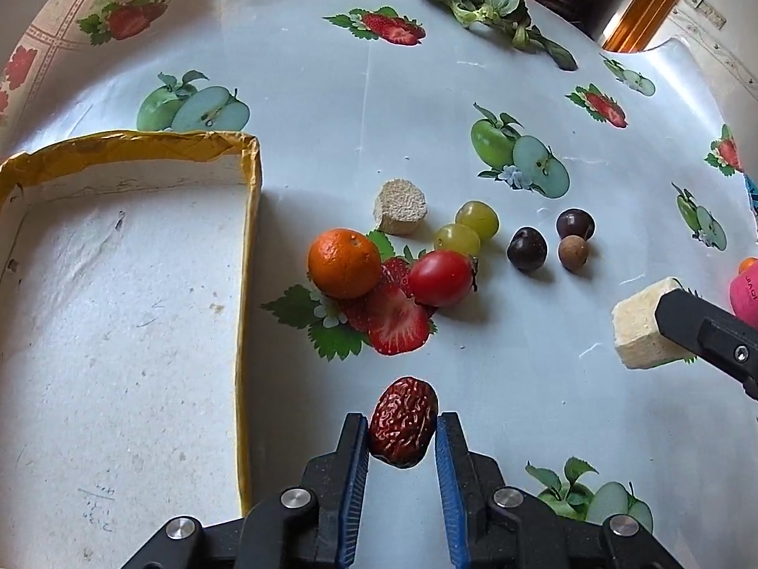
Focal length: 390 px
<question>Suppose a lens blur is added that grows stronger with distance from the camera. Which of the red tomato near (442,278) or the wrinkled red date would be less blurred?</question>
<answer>the wrinkled red date</answer>
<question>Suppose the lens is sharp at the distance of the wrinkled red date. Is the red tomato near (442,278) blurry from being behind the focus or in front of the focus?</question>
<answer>behind the focus</answer>
